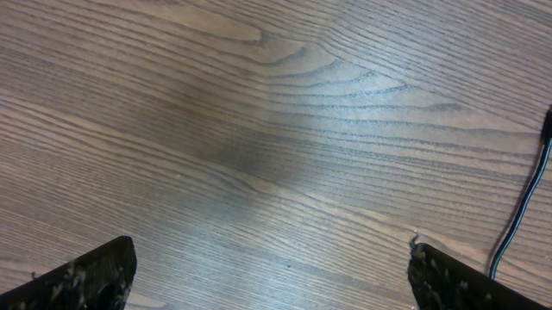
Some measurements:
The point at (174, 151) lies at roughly 0.257 meters from the camera.
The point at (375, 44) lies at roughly 0.237 meters from the camera.
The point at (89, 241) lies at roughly 0.278 meters from the camera.
